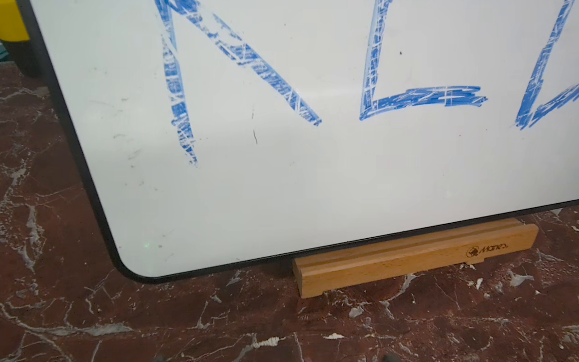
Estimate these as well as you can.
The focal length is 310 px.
the spot at (135,165) further than 30 cm from cam no
What is the distance between the camera and the spot at (15,124) (cm)? ~34.4 cm
What's the depth to the spot at (327,87) (cm)? ~18.1 cm
What depth does the camera see the spot at (115,170) at (cm)? ~16.9 cm
is the camera less than 10 cm away from the spot at (410,192) no
Please report the distance between the lens and the spot at (546,65). Measure in cm. ~21.3 cm
